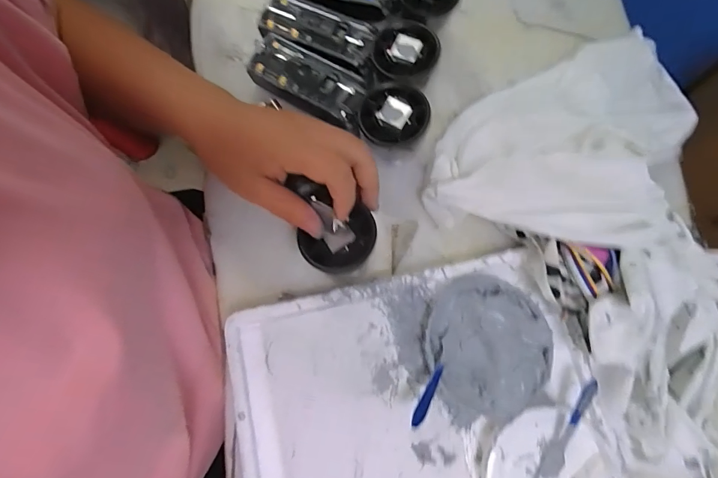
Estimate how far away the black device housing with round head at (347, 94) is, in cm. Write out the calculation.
Edge pixels: (249, 63), (427, 127)
Real size ≈ 16.4 cm
Size in the image = √((427 − 249)² + (127 − 63)²) = 189 px
Focal length ≈ 410 px
Distance from the camera = focal length × real size / size in the image = 410 × 16.4 / 189 = 35.6 cm
